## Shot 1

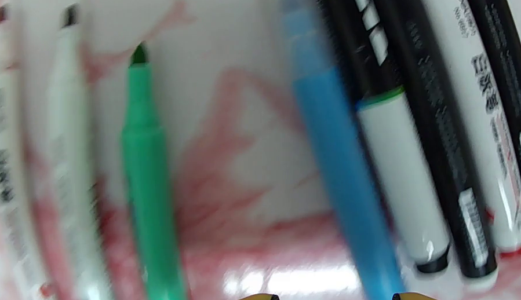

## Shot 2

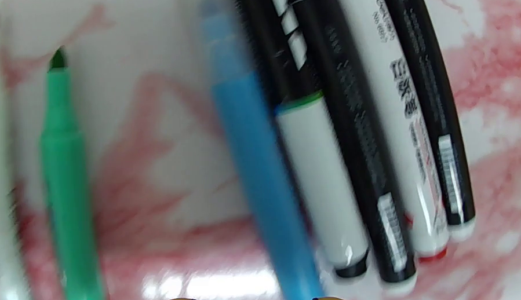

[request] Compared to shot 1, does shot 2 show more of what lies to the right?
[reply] yes
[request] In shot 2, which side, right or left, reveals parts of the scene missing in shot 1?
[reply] right
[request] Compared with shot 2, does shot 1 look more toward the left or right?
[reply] left
